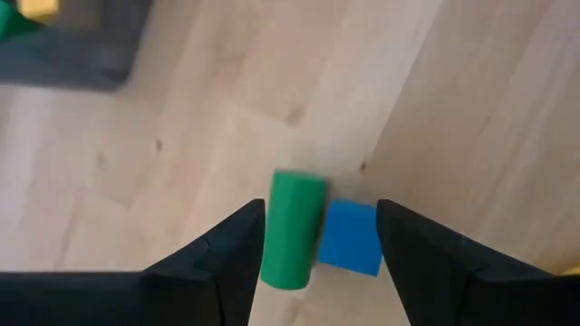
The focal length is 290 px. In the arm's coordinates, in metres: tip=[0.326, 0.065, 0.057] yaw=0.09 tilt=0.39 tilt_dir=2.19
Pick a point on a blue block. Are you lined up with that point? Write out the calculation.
Blue block: at (351, 252)
Spot straight below the gripper: (328, 203)
Gap right in the picture ≈ 0.011 m
Gap up in the picture ≈ -0.023 m
Picture right, in the arm's axes = (cos(yaw), sin(yaw)) = (cos(0.09), sin(0.09)) = (0.996, 0.090)
Picture up, in the arm's axes = (-sin(yaw), cos(yaw)) = (-0.090, 0.996)
Move = gap right · picture right + gap up · picture up = 0.011 · (0.996, 0.090) + (-0.023) · (-0.090, 0.996) = (0.013, -0.022) m
New position = tip + move = (0.326, 0.065) + (0.013, -0.022) = (0.339, 0.043) m
Length of the move = √(0.013² + (-0.022)²) = 0.026 m
Lined up (within 0.02 m)? 0.026 ≥ 0.02, so no
